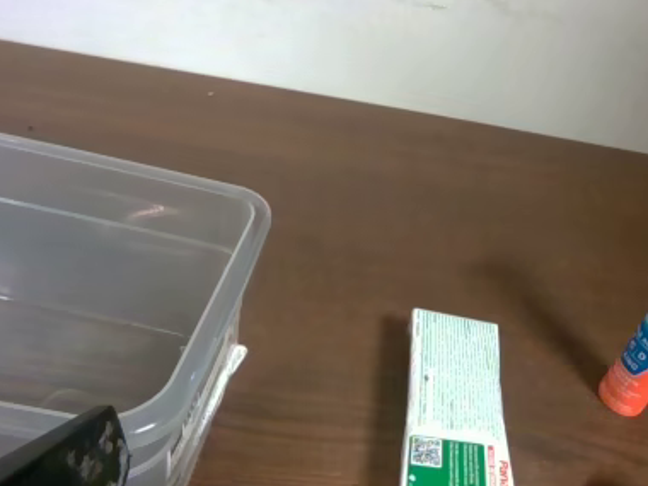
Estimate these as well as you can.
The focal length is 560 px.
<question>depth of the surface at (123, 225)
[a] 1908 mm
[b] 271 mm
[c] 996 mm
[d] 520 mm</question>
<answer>[b]</answer>
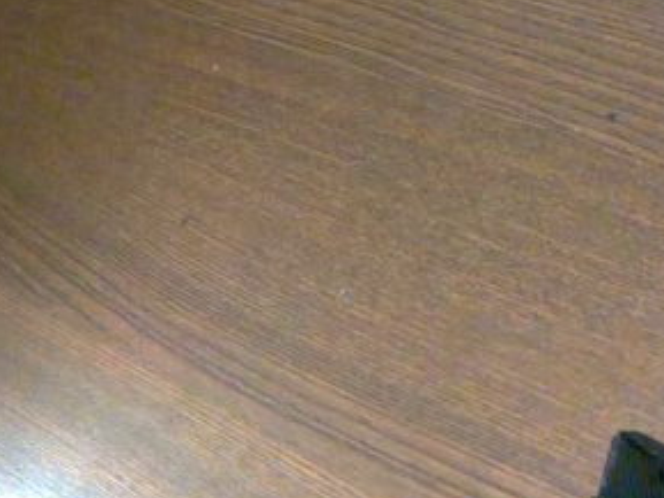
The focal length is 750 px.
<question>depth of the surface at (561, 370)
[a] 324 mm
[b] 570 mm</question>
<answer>[a]</answer>
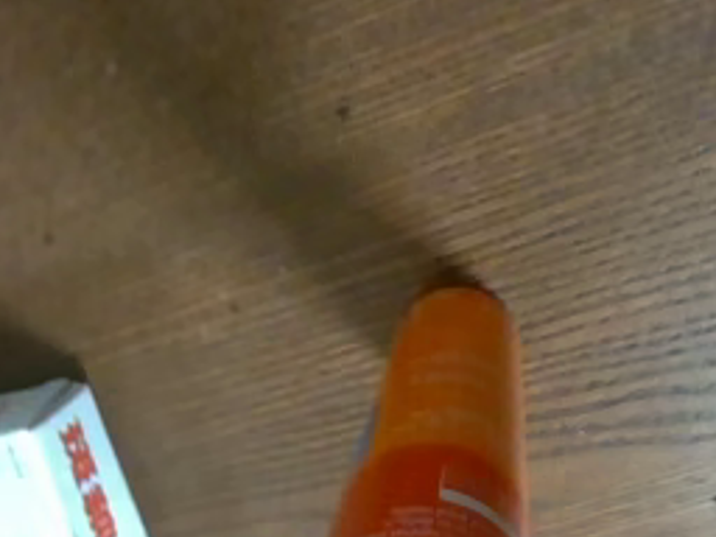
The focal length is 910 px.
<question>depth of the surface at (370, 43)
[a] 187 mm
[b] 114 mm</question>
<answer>[a]</answer>
